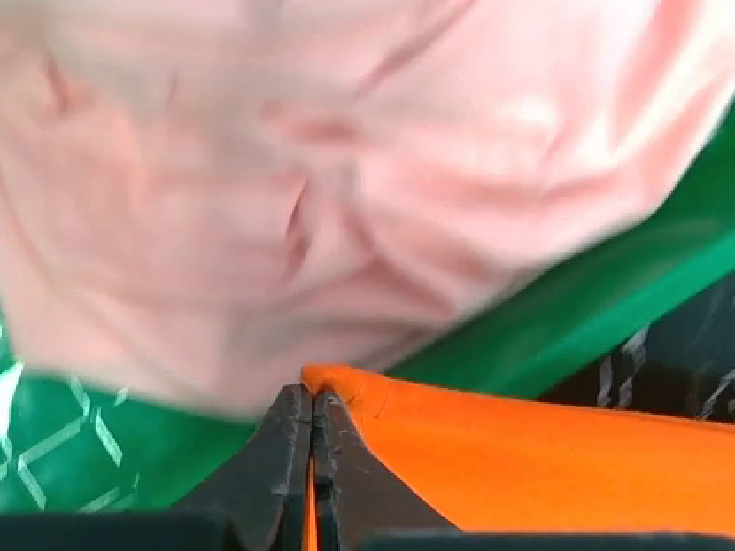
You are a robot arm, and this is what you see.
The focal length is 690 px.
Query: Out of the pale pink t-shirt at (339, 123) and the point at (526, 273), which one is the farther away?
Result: the point at (526, 273)
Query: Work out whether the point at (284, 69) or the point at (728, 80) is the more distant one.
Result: the point at (728, 80)
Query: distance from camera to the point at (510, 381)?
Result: about 19.1cm
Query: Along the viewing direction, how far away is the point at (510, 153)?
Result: about 18.5cm
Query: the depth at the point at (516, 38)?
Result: about 15.2cm
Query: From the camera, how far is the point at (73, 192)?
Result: about 18.4cm
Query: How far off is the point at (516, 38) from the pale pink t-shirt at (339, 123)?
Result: about 4.3cm
